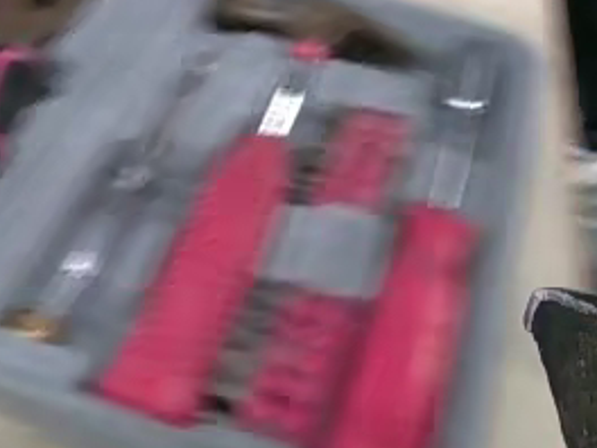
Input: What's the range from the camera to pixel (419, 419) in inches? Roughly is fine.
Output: 8in
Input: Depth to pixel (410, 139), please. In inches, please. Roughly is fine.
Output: 11in
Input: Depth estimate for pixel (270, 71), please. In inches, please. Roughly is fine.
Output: 12in
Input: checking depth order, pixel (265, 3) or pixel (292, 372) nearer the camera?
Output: pixel (292, 372)
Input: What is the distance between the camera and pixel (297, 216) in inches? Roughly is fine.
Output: 10in
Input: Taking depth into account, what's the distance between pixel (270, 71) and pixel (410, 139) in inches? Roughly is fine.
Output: 2in
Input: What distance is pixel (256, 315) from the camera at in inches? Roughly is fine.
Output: 9in
